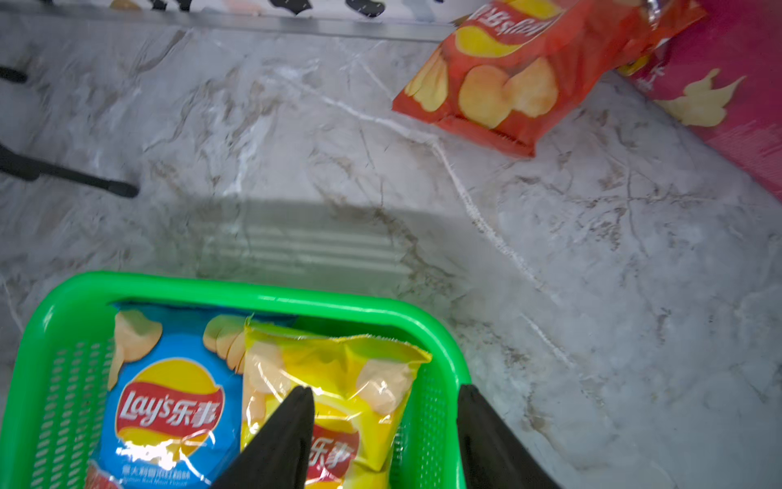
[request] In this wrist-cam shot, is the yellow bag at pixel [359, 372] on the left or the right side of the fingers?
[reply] Left.
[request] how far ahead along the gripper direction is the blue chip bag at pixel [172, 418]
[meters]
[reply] 0.079 meters.
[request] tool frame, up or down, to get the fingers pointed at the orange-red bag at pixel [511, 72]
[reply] Up.
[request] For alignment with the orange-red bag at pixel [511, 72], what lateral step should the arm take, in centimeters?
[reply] 8.8 centimeters right.
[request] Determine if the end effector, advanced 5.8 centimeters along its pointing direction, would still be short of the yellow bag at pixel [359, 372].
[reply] Yep.
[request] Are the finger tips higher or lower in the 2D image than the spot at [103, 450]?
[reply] Higher.
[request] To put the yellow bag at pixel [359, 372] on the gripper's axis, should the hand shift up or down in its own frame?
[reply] Down.
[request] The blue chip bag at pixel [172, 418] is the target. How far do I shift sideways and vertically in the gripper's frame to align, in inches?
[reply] 7.0 inches left, 5.4 inches down.
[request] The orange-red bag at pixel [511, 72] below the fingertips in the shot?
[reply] Nope.
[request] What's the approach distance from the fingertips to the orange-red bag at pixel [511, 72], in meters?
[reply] 0.162 meters.
